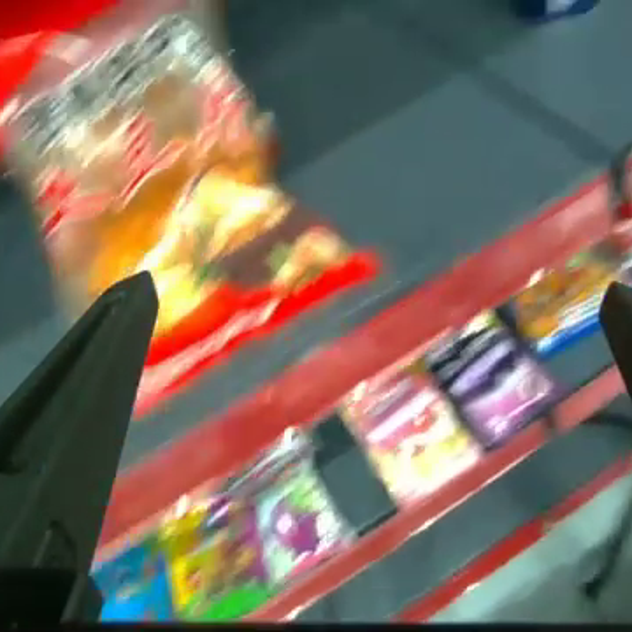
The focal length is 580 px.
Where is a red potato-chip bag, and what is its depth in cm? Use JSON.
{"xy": [85, 86], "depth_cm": 32.4}
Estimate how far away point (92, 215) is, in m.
0.331
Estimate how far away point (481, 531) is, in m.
1.028
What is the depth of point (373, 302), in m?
0.344
